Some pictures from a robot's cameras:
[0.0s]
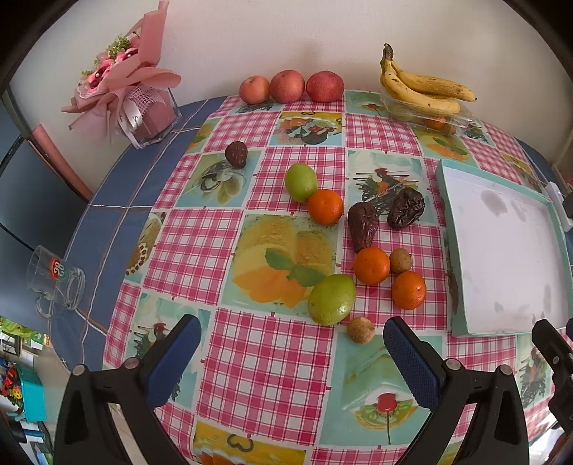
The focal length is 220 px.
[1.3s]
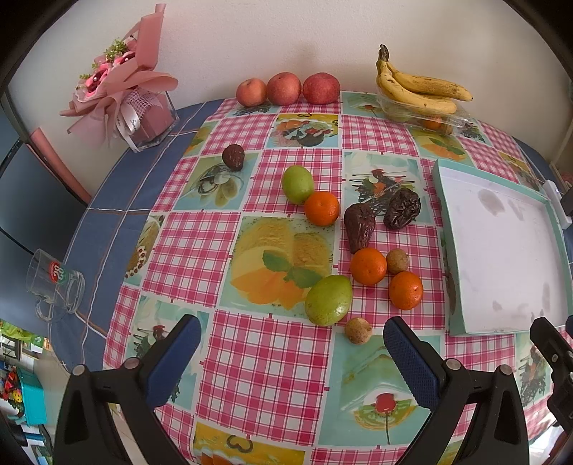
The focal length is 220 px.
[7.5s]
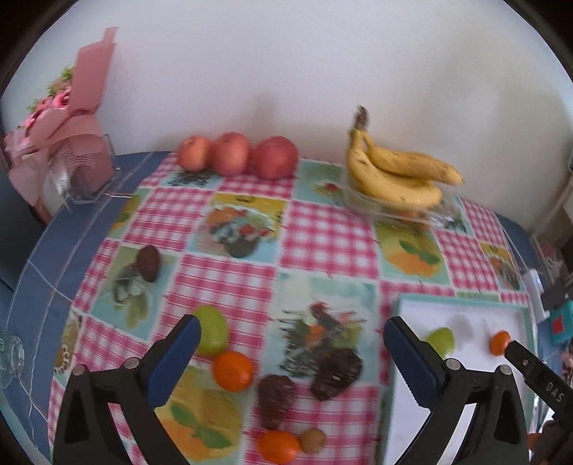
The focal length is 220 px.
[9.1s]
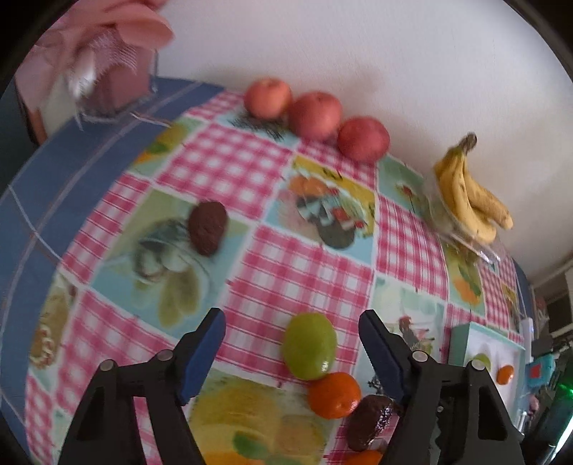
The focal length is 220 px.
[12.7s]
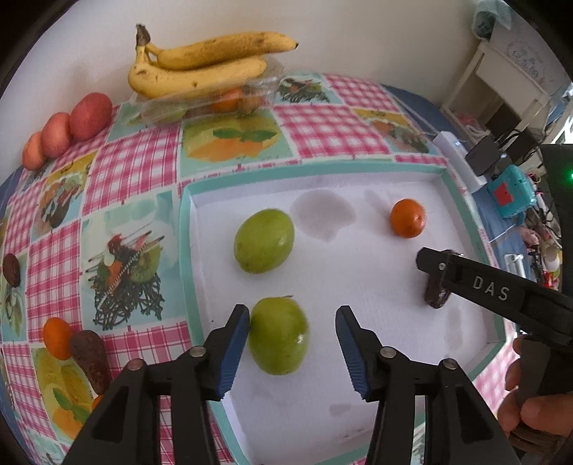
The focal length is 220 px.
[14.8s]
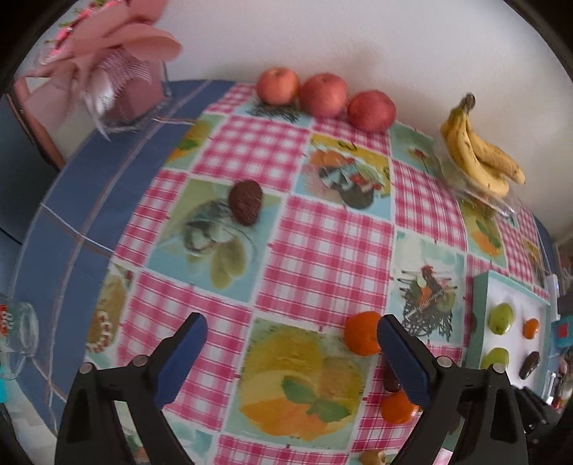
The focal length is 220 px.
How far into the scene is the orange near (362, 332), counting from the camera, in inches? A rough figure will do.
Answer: 6 inches
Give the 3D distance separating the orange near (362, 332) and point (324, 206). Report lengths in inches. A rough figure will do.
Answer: 5 inches
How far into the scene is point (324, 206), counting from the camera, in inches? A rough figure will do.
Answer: 9 inches
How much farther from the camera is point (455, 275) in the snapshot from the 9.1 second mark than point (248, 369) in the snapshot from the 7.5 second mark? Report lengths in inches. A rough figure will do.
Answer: 3 inches
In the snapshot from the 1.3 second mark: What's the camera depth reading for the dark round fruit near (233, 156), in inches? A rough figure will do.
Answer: 11 inches
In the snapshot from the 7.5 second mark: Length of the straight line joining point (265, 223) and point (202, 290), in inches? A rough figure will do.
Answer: 5 inches
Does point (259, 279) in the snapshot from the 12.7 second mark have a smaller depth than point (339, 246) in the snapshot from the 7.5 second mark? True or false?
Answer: true
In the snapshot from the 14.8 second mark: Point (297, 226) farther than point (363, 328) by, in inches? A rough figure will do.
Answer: 2 inches
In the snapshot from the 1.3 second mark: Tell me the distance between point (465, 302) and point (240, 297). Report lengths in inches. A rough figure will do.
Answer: 10 inches
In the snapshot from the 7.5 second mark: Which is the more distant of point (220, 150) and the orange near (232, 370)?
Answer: point (220, 150)
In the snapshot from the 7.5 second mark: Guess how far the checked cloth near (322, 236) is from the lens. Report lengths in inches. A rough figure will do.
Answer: 11 inches
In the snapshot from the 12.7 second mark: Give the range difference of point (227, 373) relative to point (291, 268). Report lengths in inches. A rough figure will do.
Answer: -4 inches
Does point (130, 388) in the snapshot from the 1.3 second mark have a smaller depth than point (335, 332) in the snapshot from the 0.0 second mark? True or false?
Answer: true
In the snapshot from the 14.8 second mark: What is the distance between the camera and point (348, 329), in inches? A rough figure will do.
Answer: 6 inches
